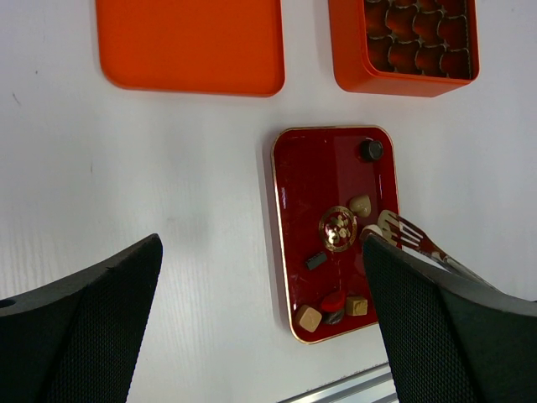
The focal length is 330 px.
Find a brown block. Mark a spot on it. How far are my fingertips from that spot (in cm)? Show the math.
Where the fingertips would meet: at (261, 243), depth ≈ 14.9 cm
Brown block: at (355, 304), depth ≈ 39.0 cm
Forward = object depth − fingertip depth = 39.0 − 14.9 = 24.1 cm
Right of the fingertips ≈ 10.6 cm
Down from the fingertips ≈ 10.2 cm
Total distance = √(forward² + right² + down²) = √(24.1² + 10.6² + 10.2²) = 28.2 cm
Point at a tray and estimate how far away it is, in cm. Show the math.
Location: (213, 46)
Edge pixels: (99, 48), (282, 48)
Span in pixels = 282 − 99 = 183 px
True span ≈ 18.7 cm
Distance from the camera = focal length × true span / span in pixels = 330 × 18.7 / 183 = 33.7 cm
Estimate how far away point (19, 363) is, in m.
0.064
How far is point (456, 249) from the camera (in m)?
0.480
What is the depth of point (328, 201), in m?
0.392
